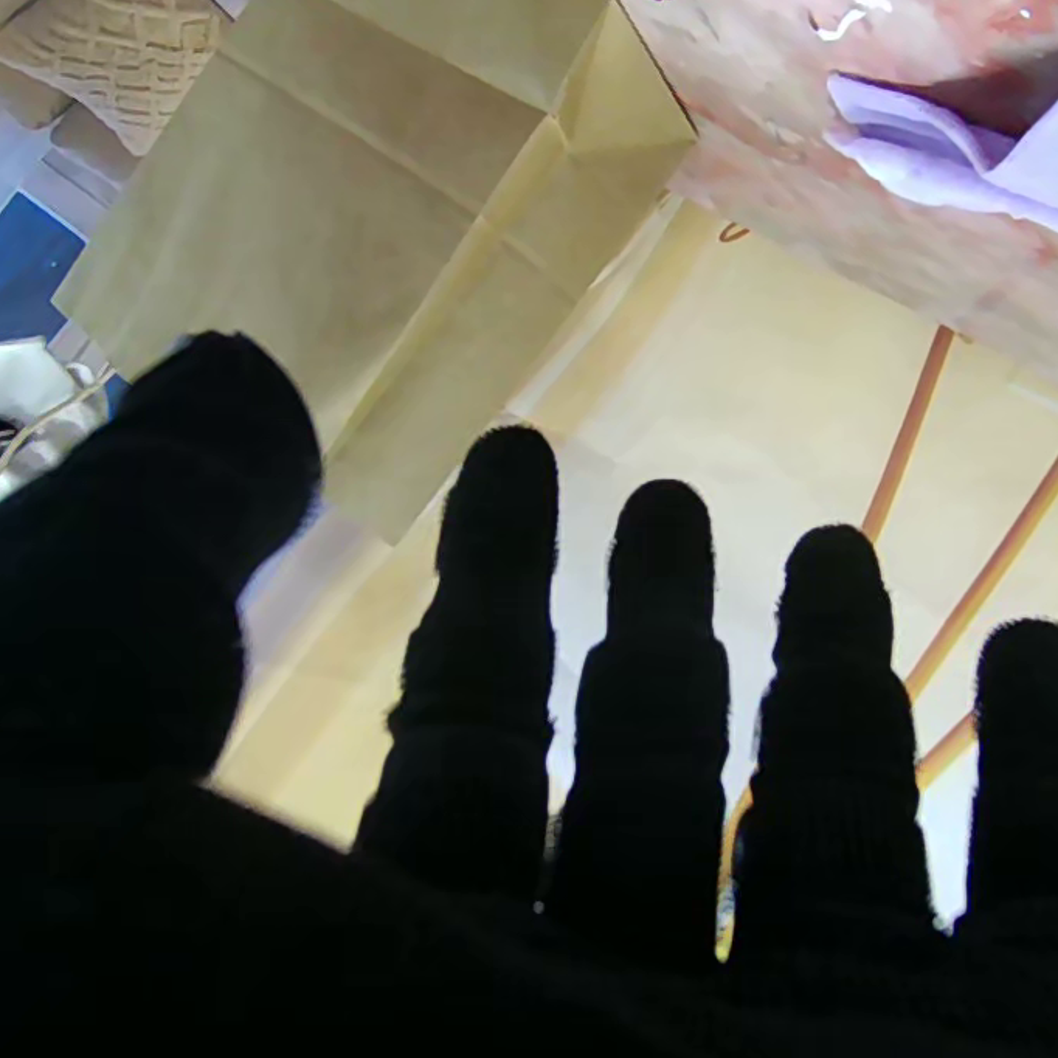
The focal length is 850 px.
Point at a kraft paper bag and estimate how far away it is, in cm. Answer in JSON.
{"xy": [424, 146], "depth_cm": 37.8}
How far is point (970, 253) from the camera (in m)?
0.375
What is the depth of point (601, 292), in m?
0.652
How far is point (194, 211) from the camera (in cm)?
42.5
